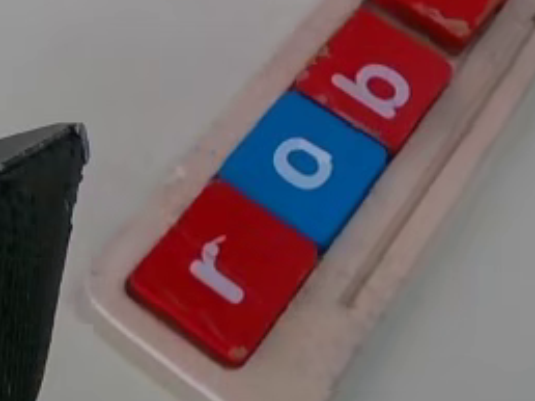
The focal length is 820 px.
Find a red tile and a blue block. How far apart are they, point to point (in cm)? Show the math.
Red tile: at (220, 277), depth ≈ 17.7 cm
Blue block: at (303, 163), depth ≈ 19.4 cm
Gap in the image plane ≈ 3.0 cm
Depth gap = 19.4 - 17.7 = 1.7 cm
Total distance = sqrt(gap in the image plane^2 + depth gap^2) = sqrt(3.0^2 + 1.7^2) = 3.4 cm
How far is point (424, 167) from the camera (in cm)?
20.3
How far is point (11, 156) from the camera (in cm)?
8.3
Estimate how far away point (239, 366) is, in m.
0.170
